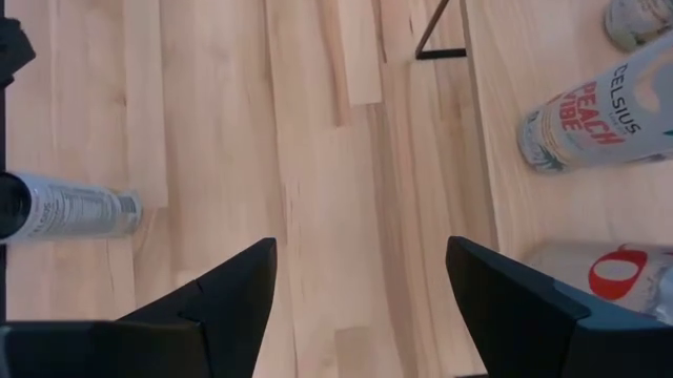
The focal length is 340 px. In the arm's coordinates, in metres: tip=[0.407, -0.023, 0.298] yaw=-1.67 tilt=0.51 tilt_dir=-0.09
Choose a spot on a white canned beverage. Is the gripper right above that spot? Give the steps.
White canned beverage: at (602, 125)
Where the gripper would land: (343, 246)
Error right in the image ≈ 0.140 m
Error up in the image ≈ 0.069 m
Image right, in the arm's axes = (cos(yaw), sin(yaw)) = (cos(-1.67), sin(-1.67)) = (-0.099, -0.995)
Image up, in the arm's axes = (-sin(yaw), cos(yaw)) = (0.995, -0.099)
Move = error right × image right + error up × image up = 0.140 × (-0.099, -0.995) + 0.069 × (0.995, -0.099) = (0.055, -0.146) m
Target = tip + move = (0.407, -0.023) + (0.055, -0.146) = (0.462, -0.169) m
Length of the move = √(0.055² + (-0.146)²) = 0.156 m
Lined up (within 0.02 m)? 0.156 ≥ 0.02, so no
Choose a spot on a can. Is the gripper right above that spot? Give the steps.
Can: at (620, 272)
Where the gripper would land: (343, 246)
Error right in the image ≈ 0.140 m
Error up in the image ≈ -0.012 m
Image right, in the arm's axes = (cos(yaw), sin(yaw)) = (cos(-1.67), sin(-1.67)) = (-0.099, -0.995)
Image up, in the arm's axes = (-sin(yaw), cos(yaw)) = (0.995, -0.099)
Move = error right × image right + error up × image up = 0.140 × (-0.099, -0.995) + (-0.012) × (0.995, -0.099) = (-0.026, -0.138) m
Target = tip + move = (0.407, -0.023) + (-0.026, -0.138) = (0.381, -0.161) m
Length of the move = √((-0.026)² + (-0.138)²) = 0.140 m
Lined up (within 0.02 m)? 0.140 ≥ 0.02, so no
